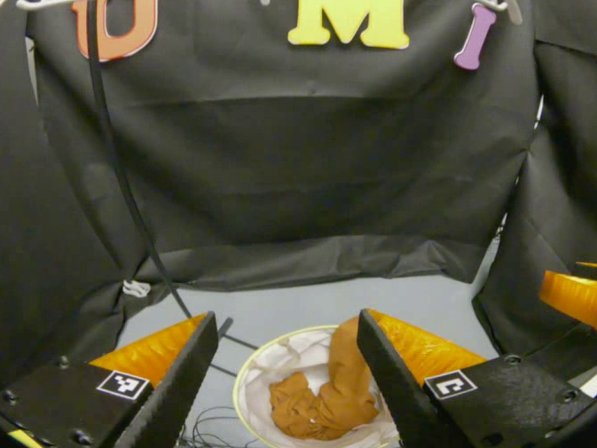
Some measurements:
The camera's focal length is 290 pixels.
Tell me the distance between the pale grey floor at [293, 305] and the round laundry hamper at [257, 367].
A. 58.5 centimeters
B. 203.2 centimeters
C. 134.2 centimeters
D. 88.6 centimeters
A.
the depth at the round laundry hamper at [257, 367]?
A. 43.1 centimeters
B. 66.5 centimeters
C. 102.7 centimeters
A.
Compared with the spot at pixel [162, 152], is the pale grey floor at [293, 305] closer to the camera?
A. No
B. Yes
A.
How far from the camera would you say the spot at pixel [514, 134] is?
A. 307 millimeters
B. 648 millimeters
B.
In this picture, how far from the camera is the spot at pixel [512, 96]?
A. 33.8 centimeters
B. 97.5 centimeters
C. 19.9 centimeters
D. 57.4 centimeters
D.
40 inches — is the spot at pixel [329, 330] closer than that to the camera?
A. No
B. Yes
B.
